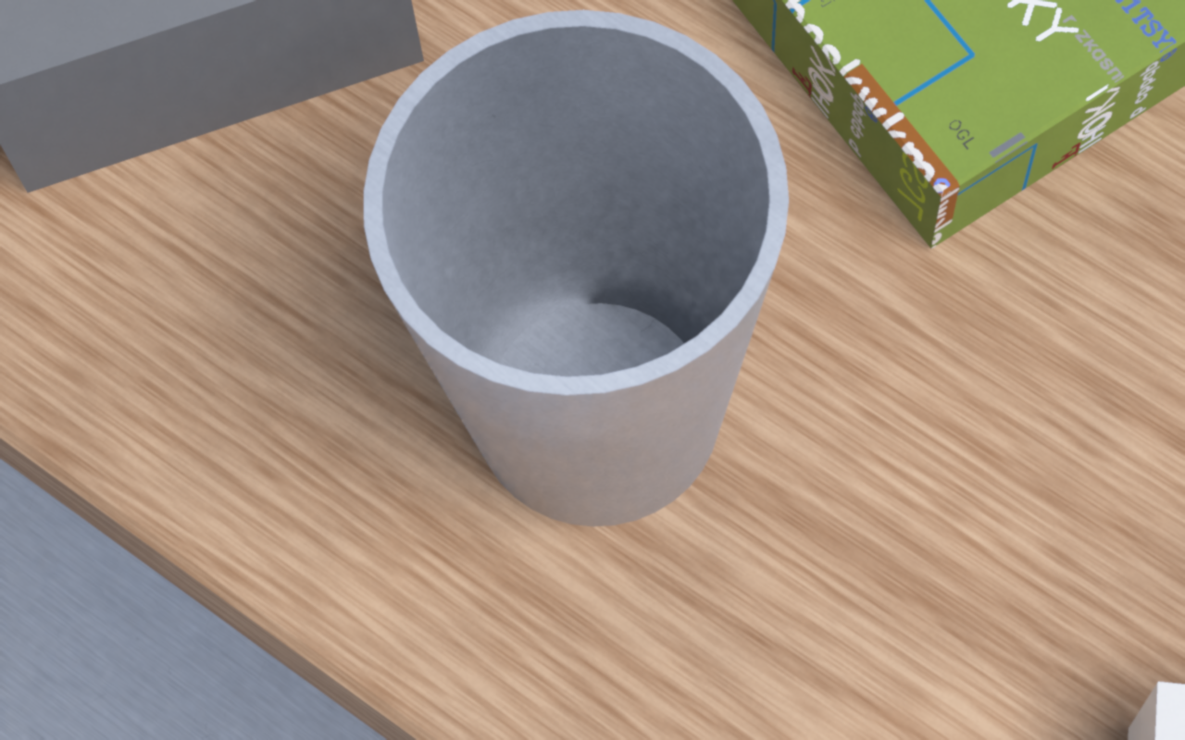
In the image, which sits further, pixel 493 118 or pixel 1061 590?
pixel 1061 590

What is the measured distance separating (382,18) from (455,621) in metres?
0.121

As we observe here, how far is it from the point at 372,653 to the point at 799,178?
0.128 m

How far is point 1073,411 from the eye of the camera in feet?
1.640

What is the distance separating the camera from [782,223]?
0.412 metres

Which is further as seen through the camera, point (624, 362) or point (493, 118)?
point (624, 362)

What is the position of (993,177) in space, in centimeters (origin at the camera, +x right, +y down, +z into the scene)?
(7.7, -3.7, 49.9)

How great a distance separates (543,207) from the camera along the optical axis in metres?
0.474

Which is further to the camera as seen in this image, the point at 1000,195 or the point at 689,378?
the point at 1000,195

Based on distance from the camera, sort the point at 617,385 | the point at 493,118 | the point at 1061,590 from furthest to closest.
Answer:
1. the point at 1061,590
2. the point at 493,118
3. the point at 617,385

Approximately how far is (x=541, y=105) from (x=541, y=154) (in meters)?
0.015

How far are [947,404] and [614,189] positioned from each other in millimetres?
82

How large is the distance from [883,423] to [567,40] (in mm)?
114

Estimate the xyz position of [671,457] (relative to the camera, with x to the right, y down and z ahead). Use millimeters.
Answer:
(14, 16, 459)

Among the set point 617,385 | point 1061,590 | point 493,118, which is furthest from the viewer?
point 1061,590

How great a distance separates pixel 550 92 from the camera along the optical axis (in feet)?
1.451

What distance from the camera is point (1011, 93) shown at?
19.59 inches

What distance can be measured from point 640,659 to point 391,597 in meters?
0.049

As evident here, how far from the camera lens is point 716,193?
0.449 metres

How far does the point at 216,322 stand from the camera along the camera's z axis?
514 millimetres

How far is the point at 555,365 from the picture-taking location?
503mm

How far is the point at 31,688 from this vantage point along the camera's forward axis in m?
1.287

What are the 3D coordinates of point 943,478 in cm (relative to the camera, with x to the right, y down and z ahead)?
(6.7, 2.1, 49.6)
